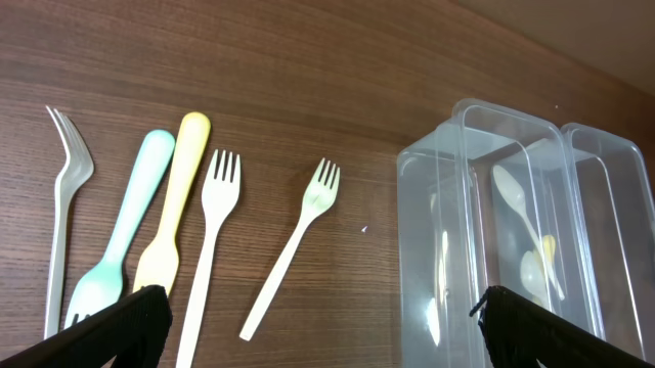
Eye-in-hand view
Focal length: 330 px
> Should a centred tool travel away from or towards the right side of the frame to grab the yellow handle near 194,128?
away from
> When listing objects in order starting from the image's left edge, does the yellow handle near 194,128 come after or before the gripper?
before
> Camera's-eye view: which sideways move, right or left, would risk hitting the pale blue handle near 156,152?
left
